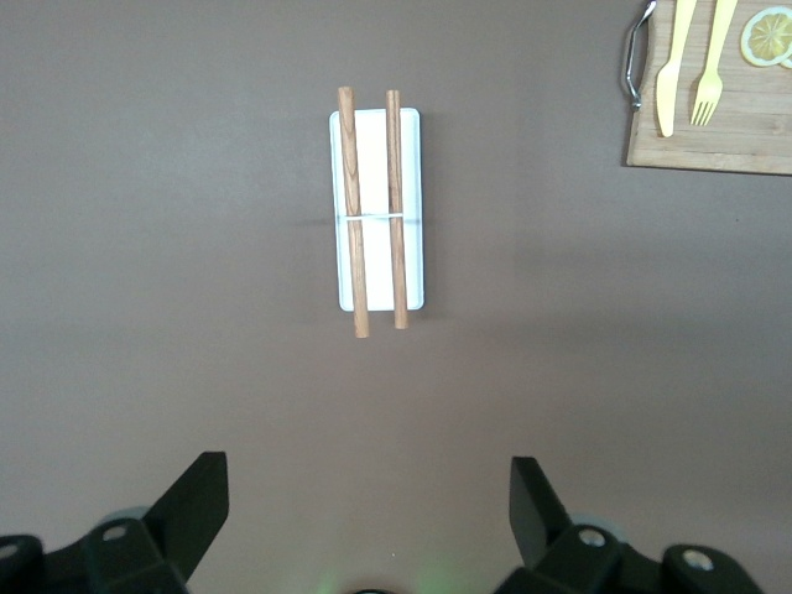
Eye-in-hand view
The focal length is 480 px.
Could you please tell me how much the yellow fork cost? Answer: Sorry, the photo can't show its price.
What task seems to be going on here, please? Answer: Possibly picking up or arranging tableware
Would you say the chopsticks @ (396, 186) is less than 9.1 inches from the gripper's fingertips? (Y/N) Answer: N
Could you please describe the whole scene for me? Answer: Two wooden sticks lie across a pale rectangular tray or plate on a plain greyish-brown surface. At the top right is part of a wooden board with a metal handle, holding a yellow knife, a yellow fork and lemon slices. Two black gripper fingers reach in from the bottom of the view.
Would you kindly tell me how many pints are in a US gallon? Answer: There are eight US pints in one US gallon.
